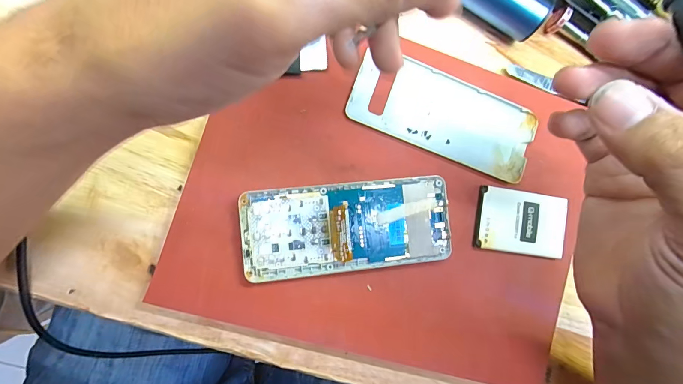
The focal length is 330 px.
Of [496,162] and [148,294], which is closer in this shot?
[148,294]

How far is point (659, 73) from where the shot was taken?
0.439ft

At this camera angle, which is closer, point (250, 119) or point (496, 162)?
point (250, 119)

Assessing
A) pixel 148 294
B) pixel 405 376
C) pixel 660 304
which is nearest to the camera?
pixel 660 304

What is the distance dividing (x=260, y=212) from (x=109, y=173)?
87mm

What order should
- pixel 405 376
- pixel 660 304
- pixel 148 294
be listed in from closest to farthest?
pixel 660 304
pixel 148 294
pixel 405 376

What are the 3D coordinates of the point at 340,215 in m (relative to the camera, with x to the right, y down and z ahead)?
(0.000, 0.014, 0.189)

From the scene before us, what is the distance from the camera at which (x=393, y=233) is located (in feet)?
0.644

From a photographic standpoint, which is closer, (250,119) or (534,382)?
(250,119)

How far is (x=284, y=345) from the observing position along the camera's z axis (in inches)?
7.76

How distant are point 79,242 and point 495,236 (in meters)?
0.242

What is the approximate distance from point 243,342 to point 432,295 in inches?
4.60

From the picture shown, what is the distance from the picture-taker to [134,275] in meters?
0.185

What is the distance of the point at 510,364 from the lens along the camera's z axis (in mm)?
217

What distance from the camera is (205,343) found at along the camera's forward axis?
19.1cm

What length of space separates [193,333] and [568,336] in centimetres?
24.4

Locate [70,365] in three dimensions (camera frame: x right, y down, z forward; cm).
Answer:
(-23.0, 14.7, 28.0)

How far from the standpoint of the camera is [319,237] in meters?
0.190

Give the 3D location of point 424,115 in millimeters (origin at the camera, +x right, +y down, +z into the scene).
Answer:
(52, -48, 207)

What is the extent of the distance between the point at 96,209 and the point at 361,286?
0.156 m

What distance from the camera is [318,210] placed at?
19.0 cm

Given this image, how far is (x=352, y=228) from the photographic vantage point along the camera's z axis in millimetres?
192

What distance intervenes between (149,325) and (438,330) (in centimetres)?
17.1
